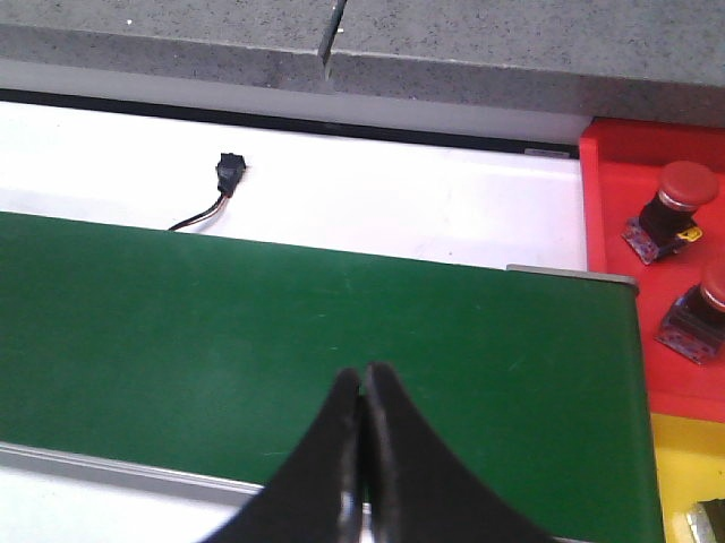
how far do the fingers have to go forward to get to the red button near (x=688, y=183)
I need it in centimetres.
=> 27.2 cm
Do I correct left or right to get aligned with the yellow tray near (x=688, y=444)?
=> right
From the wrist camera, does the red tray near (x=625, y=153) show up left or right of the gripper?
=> right
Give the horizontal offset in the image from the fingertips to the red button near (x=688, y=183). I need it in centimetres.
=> 21.4 cm to the right
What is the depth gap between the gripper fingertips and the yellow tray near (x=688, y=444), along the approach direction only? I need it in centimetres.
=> 18.8 cm
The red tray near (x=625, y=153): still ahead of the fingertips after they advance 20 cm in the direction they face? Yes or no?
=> yes
